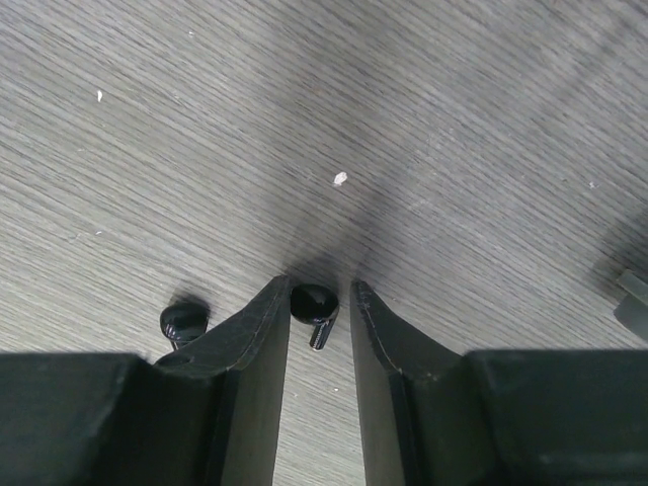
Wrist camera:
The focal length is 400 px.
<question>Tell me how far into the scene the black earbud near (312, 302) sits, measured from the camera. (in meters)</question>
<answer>around 0.145 metres</answer>
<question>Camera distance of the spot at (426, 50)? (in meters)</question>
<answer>around 0.113 metres</answer>
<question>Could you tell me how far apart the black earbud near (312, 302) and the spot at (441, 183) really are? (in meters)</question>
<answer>around 0.061 metres</answer>
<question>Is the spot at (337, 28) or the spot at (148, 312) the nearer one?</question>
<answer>the spot at (337, 28)</answer>
